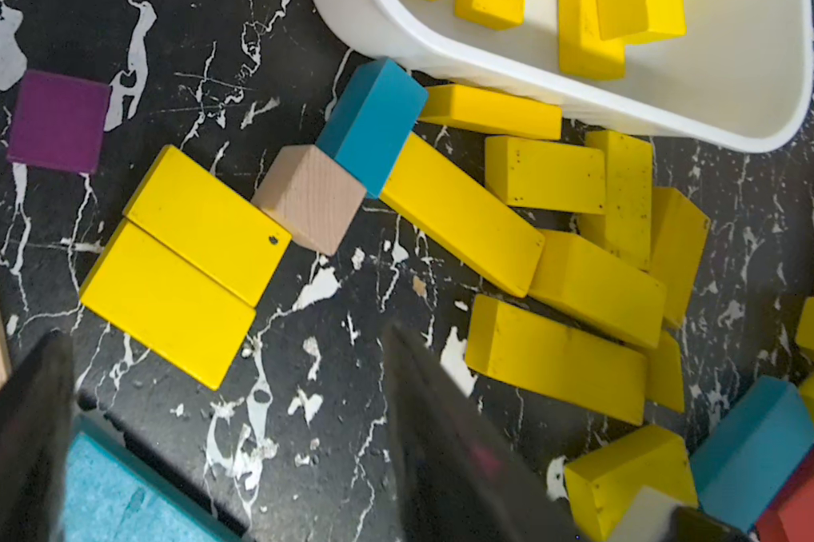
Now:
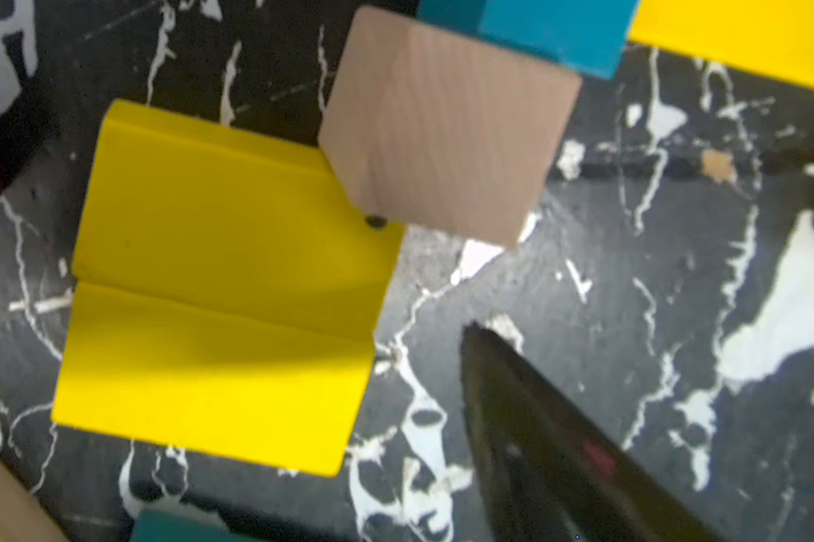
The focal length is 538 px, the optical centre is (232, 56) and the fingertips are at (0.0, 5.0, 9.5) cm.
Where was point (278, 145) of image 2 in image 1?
[235, 193]
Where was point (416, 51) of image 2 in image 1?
[312, 155]
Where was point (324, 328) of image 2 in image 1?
[235, 294]
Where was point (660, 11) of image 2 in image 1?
[396, 183]
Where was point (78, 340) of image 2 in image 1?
[115, 256]
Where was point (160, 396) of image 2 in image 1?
[143, 306]
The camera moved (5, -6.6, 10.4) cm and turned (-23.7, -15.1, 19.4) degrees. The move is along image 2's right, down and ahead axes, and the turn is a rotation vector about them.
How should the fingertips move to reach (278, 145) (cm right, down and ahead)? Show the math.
Same point in image 1: (235, 193)
Lens distortion: small
Corrected for the turn = (235, 193) rotated by (23.7, 15.1, -19.4) degrees = (387, -63)
Shift in y = -63 - 145 = -208 px
Pixels from centre = -63 - 56 = -119 px
Depth = (focal length * move down - pixels from centre * move ahead) / shift = (538 * (-6.6) - (-119) * 10.4) / (-208) = (-3550.8 - (-1237.6)) / (-208) = -2313.2 / (-208) = 11.1 cm
Right of the camera = (x - centre x) * depth / focal length = (278 - 232) * 11.1 / 538 = 0.9 cm
Down from the camera = (y - centre y) * depth / focal length = (145 - 56) * 11.1 / 538 = 1.8 cm
Offset = (right, down, depth) - fingertips = (0.9, 1.8, 11.1) - (0.0, 5.0, 9.5) = (0.9, -3.2, 1.6) cm
Would the fingertips close on that exact spot? no
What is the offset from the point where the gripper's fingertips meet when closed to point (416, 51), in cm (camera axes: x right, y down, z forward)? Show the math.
Same point in image 1: (312, 155)
Lens distortion: small
Corrected for the turn = (312, 155) rotated by (23.7, 15.1, -19.4) degrees = (462, -132)
Shift in y = -132 - 51 = -183 px
Pixels from centre = -132 - 56 = -188 px
Depth = (focal length * move down - pixels from centre * move ahead) / shift = (538 * (-6.6) - (-188) * 10.4) / (-183) = (-3550.8 - (-1955.2)) / (-183) = -1595.6 / (-183) = 8.7 cm
Right of the camera = (x - centre x) * depth / focal length = (416 - 232) * 8.7 / 538 = 3.0 cm
Down from the camera = (y - centre y) * depth / focal length = (51 - 56) * 8.7 / 538 = -0.1 cm
Offset = (right, down, depth) - fingertips = (3.0, -0.1, 8.7) - (0.0, 5.0, 9.5) = (3.0, -5.1, -0.8) cm
Would the fingertips close on that exact spot? no
